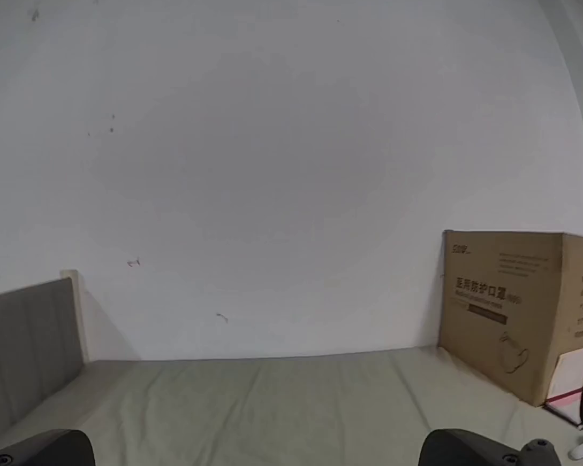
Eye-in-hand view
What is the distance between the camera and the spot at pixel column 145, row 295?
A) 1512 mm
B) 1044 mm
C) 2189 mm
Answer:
B
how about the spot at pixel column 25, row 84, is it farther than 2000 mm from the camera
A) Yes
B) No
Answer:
B
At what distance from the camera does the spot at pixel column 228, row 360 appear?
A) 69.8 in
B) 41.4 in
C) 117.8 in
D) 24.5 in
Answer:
B
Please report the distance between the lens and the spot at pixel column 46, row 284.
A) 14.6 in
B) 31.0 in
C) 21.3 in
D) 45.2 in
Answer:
B
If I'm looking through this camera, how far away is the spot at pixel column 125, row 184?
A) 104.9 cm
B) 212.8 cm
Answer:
A
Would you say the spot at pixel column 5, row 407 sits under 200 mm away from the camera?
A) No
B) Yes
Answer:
A
